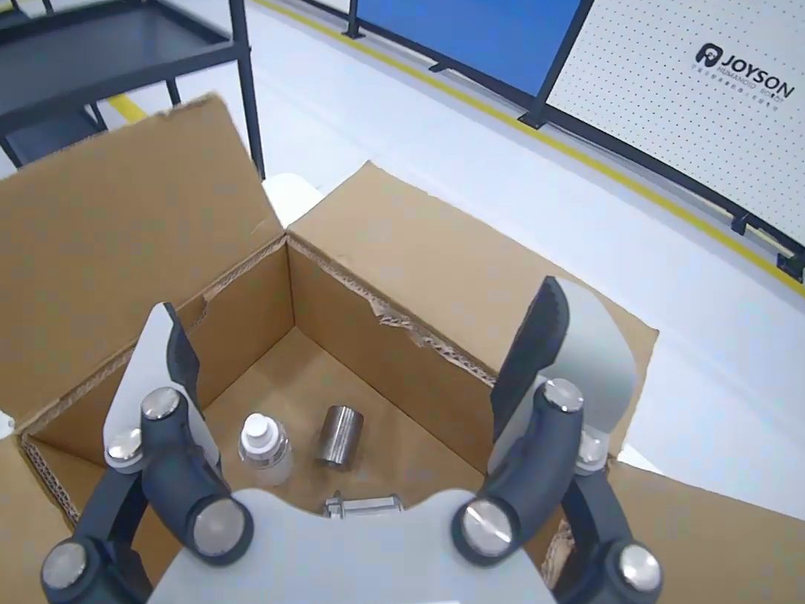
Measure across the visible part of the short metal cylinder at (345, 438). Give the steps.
Actual size ≈ 3.7 cm
Endpoints: (320, 432), (359, 442)
Size in the image = √((359 - 320)² + (442 - 432)²) = 40 px
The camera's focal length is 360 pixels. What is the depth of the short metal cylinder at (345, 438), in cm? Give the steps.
Distance from the camera = focal length · actual size / size in the image = 360 · 3.7 / 40 = 33.3 cm
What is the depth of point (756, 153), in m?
1.543
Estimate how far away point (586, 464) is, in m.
0.080
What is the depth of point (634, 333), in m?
0.279
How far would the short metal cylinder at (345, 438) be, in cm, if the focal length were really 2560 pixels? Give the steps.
Distance from the camera = focal length · actual size / size in the image = 2560 · 3.7 / 40 = 236.8 cm
